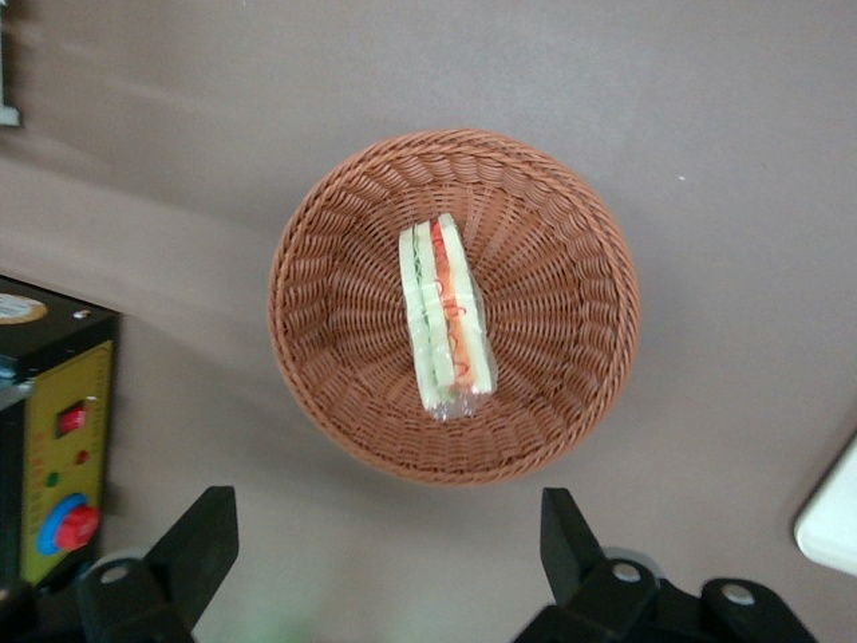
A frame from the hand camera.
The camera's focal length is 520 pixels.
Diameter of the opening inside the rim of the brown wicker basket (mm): 273 millimeters
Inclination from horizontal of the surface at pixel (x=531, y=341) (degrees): 5 degrees
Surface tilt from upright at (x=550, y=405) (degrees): 32 degrees
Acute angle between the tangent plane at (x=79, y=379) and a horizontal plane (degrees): 89 degrees
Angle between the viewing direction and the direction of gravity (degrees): 19 degrees
